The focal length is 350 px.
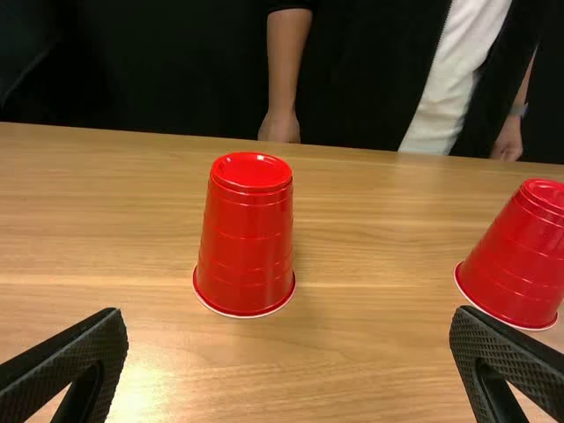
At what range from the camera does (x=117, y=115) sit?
25.46 inches

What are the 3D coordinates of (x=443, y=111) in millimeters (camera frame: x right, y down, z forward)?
(297, -184, 641)

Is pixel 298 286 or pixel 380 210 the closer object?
pixel 298 286

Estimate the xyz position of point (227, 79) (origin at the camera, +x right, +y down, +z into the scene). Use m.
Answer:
(-0.107, -0.243, 0.643)

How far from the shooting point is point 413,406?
0.23m

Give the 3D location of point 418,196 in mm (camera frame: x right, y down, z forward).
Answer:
(195, -19, 503)

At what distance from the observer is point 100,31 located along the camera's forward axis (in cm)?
57.2

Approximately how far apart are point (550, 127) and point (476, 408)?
97.8 centimetres

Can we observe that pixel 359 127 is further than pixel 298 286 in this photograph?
Yes

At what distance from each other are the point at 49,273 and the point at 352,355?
264 mm

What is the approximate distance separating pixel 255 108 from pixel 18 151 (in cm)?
39.2

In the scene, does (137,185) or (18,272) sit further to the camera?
(137,185)

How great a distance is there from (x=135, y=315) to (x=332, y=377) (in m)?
0.16

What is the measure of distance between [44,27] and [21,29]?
3.4cm

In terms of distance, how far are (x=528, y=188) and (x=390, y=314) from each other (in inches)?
6.51

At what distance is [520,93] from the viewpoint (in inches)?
26.53

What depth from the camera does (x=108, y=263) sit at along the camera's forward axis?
31.6cm

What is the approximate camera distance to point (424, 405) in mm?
237

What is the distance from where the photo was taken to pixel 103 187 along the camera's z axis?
1.391 ft

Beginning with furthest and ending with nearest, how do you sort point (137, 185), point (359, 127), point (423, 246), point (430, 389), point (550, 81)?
point (550, 81), point (359, 127), point (137, 185), point (423, 246), point (430, 389)

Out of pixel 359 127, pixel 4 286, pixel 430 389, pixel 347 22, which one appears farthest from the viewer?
pixel 359 127

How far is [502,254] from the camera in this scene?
0.31 meters

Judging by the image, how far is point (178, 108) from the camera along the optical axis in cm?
65.6
